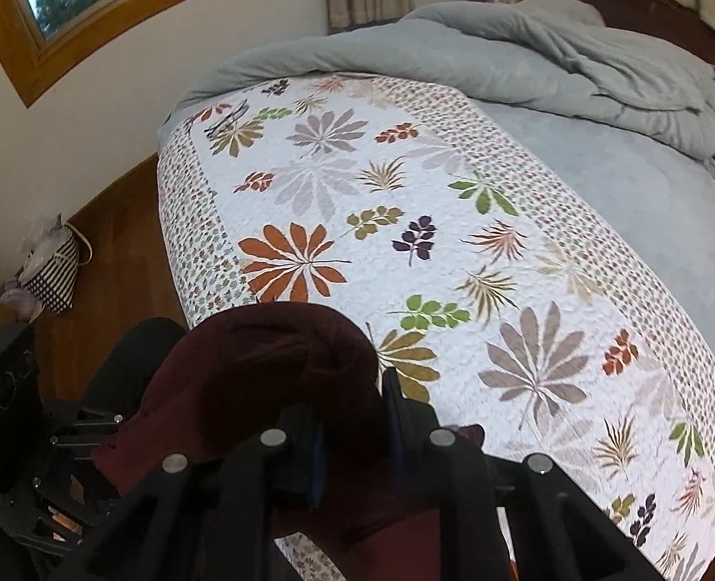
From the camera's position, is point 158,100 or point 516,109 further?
point 158,100

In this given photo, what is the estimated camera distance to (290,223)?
20.54 inches

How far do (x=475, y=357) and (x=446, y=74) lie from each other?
64.7 cm

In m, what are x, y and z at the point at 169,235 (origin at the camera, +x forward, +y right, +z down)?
(0.550, -0.368, -0.110)

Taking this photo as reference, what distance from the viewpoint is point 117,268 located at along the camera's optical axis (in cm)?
117.0

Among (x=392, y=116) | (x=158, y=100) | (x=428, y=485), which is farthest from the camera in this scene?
(x=158, y=100)

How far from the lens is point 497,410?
368mm

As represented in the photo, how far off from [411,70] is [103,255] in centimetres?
154.0

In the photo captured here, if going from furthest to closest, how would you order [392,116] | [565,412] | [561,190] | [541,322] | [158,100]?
[158,100], [392,116], [561,190], [541,322], [565,412]

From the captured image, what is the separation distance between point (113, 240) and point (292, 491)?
1713mm

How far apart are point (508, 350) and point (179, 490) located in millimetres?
434

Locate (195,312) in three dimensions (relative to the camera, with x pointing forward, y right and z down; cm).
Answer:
(46.6, -25.7, 3.4)

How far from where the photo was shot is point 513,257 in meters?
0.479

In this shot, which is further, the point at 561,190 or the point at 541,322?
the point at 561,190

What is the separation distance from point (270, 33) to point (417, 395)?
1553 millimetres

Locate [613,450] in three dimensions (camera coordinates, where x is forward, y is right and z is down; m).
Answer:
(0.301, 0.360, 0.220)

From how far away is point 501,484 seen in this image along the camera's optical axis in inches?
2.51

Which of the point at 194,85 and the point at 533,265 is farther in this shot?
the point at 194,85

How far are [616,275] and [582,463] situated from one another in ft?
1.086

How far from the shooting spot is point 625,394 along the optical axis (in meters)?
0.337

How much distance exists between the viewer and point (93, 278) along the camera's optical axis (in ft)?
3.834

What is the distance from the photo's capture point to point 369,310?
0.453m

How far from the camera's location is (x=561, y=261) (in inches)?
18.37
